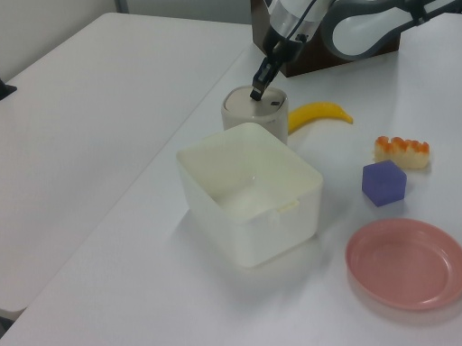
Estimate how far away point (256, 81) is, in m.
1.058
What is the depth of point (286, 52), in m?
1.020
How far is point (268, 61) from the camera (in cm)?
104.2
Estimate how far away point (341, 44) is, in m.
0.877
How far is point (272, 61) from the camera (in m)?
1.039
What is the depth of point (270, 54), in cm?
103.3
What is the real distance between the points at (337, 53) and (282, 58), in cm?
15.1
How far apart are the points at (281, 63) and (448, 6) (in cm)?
35.4
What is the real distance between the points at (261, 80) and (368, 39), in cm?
24.8
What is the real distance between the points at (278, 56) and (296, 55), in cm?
3.6
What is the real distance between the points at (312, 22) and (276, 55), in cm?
9.7
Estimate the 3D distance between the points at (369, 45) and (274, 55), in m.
0.212
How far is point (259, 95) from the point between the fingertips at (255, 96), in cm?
1.7
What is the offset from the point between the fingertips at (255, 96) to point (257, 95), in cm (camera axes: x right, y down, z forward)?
0.3, 0.0, -2.1
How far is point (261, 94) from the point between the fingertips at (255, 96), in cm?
2.2
